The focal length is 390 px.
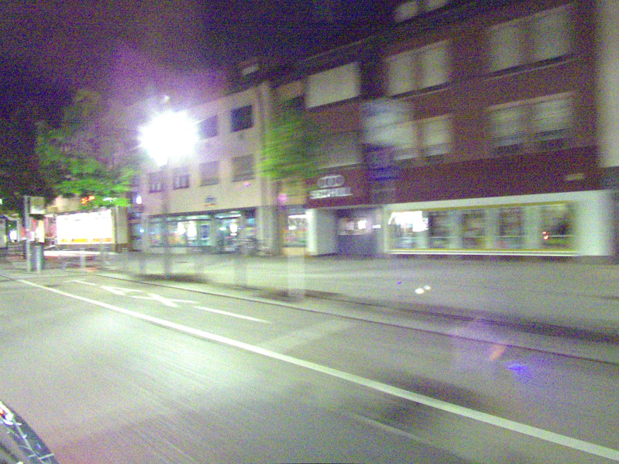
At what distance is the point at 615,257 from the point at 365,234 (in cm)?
1023

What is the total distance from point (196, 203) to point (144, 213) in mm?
5647

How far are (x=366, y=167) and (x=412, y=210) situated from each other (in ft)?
8.62

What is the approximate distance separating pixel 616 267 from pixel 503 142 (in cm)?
547

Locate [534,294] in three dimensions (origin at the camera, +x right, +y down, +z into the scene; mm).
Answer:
(4966, 1341, 8391)

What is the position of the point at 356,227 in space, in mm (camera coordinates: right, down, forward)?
(2430, -207, 19863)

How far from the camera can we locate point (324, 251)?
19.7 m

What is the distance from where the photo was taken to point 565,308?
6.81 metres

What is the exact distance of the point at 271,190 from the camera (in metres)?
20.8

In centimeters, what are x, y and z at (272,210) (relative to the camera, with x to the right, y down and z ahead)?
(-197, -111, 2096)

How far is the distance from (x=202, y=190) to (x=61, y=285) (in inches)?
490

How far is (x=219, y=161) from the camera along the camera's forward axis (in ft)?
75.2

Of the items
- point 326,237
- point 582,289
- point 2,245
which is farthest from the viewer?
point 2,245

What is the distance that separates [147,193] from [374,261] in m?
18.2

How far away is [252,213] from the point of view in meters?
23.0

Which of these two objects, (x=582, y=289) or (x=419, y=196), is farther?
(x=419, y=196)

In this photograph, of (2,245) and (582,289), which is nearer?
(582,289)

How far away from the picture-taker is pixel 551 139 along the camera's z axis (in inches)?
519

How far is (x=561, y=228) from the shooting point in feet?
42.3

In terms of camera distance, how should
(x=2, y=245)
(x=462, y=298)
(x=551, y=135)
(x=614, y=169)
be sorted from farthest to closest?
(x=2, y=245), (x=551, y=135), (x=614, y=169), (x=462, y=298)

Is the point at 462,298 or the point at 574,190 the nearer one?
the point at 462,298

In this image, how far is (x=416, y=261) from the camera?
1565 centimetres

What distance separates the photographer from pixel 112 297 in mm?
9553
